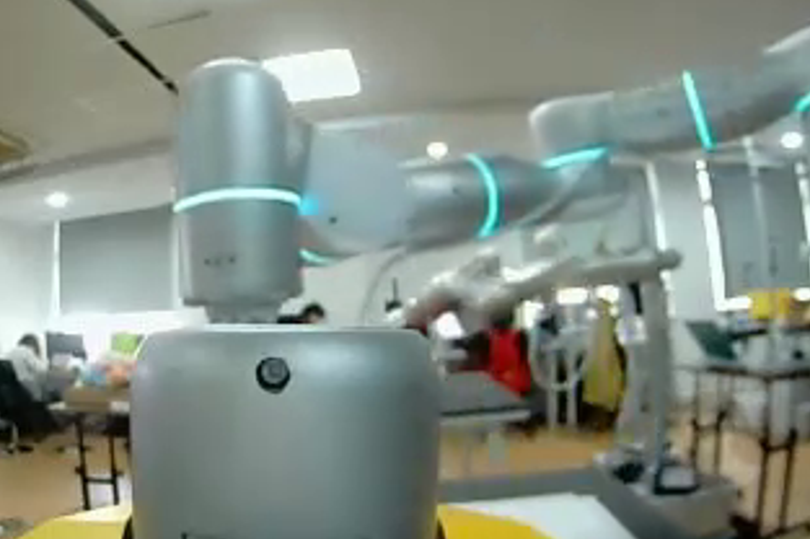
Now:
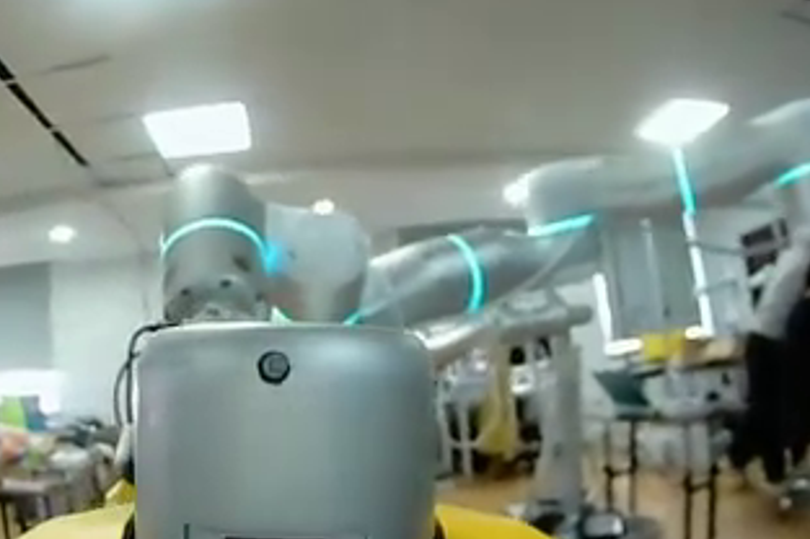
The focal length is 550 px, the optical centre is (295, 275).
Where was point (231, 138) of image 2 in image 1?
[342, 83]
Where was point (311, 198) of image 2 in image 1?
[424, 140]
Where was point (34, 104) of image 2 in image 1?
[145, 58]
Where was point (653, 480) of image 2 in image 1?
[741, 439]
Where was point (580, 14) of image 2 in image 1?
out of view
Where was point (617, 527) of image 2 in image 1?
[692, 481]
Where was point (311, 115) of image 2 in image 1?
[415, 59]
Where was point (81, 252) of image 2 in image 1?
hidden
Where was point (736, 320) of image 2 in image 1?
out of view
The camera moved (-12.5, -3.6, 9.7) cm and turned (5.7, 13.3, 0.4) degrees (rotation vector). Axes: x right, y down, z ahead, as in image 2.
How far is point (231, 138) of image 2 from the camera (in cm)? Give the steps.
Match in image 1: (342, 83)
Lens distortion: too large to triangulate
Estimated depth ~ 343.9 cm
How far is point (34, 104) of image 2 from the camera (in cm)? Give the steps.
Match in image 1: (145, 58)
Lens distortion: too large to triangulate
Estimated depth ~ 270.1 cm
